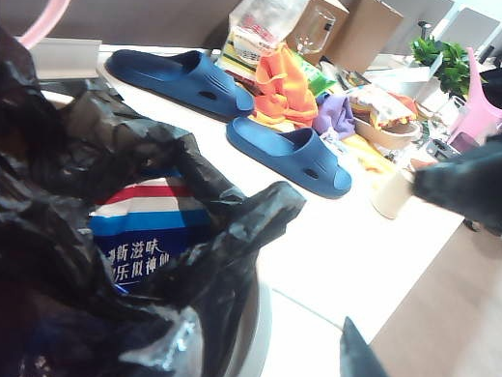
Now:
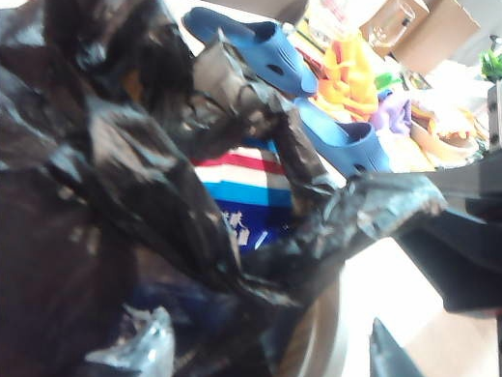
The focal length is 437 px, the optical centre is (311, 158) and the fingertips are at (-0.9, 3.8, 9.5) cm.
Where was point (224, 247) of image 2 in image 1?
[98, 273]
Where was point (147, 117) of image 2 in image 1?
out of view
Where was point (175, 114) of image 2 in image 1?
[53, 162]
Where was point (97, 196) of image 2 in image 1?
out of view
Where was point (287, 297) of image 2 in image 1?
[168, 307]
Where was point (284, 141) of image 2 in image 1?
[185, 165]
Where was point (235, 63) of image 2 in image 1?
[105, 107]
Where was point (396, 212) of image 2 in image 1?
[265, 213]
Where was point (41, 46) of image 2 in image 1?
out of view
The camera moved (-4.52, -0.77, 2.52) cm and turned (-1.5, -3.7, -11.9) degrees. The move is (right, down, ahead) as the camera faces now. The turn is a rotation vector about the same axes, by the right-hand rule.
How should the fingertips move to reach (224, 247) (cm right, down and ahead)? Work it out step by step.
Same point in image 1: (98, 273)
Lens distortion: small
With the camera's turn undone = (98, 273) rotated by (1.5, 3.7, 11.9) degrees = (116, 216)
Parallax in x = 116 - 224 = -108 px
Pixels from centre = 116 - 311 = -195 px
Depth = (focal length * move right - pixels from centre * move ahead) / parallax = (437 * (-4.52) - (-195) * 2.52) / (-108) = (-1975.24 - (-491.4)) / (-108) = -1483.84 / (-108) = 13.7 cm
Right of the camera = (x - centre x) * depth / focal length = (224 - 311) * 13.7 / 437 = -2.7 cm
Down from the camera = (y - centre y) * depth / focal length = (247 - 158) * 13.7 / 437 = 2.8 cm
From the fingertips = (right, down, depth) - fingertips = (-2.7, 2.8, 13.7) - (-0.9, 3.8, 9.5) = (-1.8, -1.0, 4.2) cm
If I closed now, would that point be between the fingertips? no
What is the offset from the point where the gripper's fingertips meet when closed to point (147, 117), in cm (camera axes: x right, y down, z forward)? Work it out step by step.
Same point in image 1: out of view, so can't triangulate
Depth by eye ~ 12.2 cm
Right of the camera = (x - centre x) * depth / focal length = (147 - 311) * 12.2 / 437 = -4.6 cm
Down from the camera = (y - centre y) * depth / focal length = (117 - 158) * 12.2 / 437 = -1.1 cm
From the fingertips = (right, down, depth) - fingertips = (-4.6, -1.1, 12.2) - (-0.9, 3.8, 9.5) = (-3.7, -4.9, 2.7) cm
If I closed now, would that point be between the fingertips? no
